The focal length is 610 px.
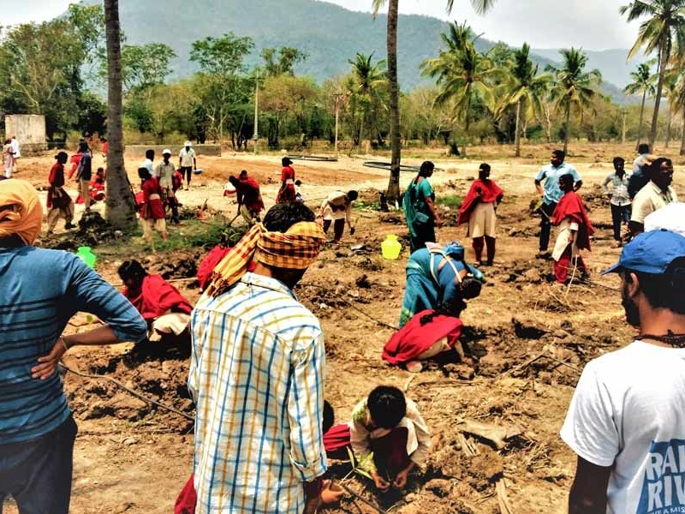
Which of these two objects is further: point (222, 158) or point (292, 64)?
point (292, 64)

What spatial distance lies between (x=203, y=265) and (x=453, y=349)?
2.83 m

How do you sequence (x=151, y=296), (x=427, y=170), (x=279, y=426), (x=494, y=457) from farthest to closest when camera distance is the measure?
(x=427, y=170), (x=151, y=296), (x=494, y=457), (x=279, y=426)

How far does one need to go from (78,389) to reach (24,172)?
17333mm

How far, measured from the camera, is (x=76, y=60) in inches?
1504

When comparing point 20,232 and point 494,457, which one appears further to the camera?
point 494,457

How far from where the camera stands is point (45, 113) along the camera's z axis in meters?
36.0

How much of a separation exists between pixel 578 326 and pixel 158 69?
152ft

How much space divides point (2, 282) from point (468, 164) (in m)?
29.8

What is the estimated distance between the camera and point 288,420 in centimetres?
190

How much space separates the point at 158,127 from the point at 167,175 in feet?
101

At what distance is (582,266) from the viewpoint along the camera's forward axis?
27.8ft

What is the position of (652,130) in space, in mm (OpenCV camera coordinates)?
(14733, -6020, 29746)

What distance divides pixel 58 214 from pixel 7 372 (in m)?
9.60

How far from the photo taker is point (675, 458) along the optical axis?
183 cm

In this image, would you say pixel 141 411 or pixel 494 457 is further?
pixel 141 411

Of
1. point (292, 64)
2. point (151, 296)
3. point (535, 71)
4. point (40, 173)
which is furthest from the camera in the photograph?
point (292, 64)

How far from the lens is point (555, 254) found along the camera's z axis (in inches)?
312

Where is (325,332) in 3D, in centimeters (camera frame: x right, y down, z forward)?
(-18, 81, 652)

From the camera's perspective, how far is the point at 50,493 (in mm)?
2212

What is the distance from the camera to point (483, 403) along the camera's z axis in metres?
4.79

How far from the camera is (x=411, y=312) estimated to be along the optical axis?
570cm

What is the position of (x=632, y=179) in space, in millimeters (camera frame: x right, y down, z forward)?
(4512, -1208, 9718)
